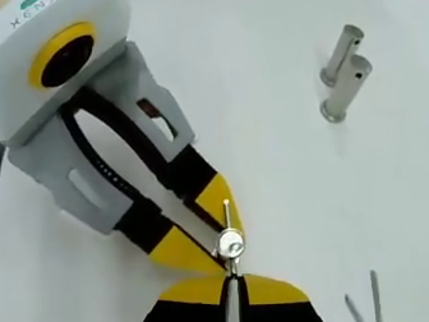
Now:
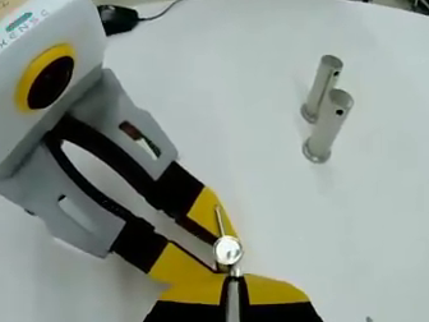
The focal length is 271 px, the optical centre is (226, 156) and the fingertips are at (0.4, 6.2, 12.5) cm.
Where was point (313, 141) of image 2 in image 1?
[330, 102]
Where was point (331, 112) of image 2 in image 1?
[351, 75]
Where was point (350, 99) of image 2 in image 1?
[369, 65]
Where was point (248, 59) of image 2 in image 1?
[271, 24]
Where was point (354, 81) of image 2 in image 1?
[371, 54]
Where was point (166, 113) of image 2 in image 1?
[183, 76]
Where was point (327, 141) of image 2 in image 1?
[344, 102]
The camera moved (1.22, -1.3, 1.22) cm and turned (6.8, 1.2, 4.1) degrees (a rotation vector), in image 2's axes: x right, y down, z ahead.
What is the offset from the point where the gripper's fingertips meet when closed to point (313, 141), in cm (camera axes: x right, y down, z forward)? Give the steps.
Match in image 1: (330, 102)
Lens distortion: too large to triangulate
Depth by eye ≈ 21.1 cm
Right of the camera ≈ 7.0 cm
Down from the camera ≈ -1.2 cm
From the fingertips = (right, down, depth) - fingertips = (7.0, -1.2, 21.1) - (0.4, 6.2, 12.5) = (6.6, -7.4, 8.6) cm
Would closing now pinch that exact spot? no
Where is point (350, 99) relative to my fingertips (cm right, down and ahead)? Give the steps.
Match in image 1: (369, 65)
Lens distortion: too large to triangulate
Depth by eye ≈ 17.4 cm
Right of the camera ≈ 8.8 cm
Down from the camera ≈ -4.1 cm
From the fingertips = (right, down, depth) - fingertips = (8.8, -4.1, 17.4) - (0.4, 6.2, 12.5) = (8.4, -10.3, 4.9) cm
Would closing now pinch that exact spot? no
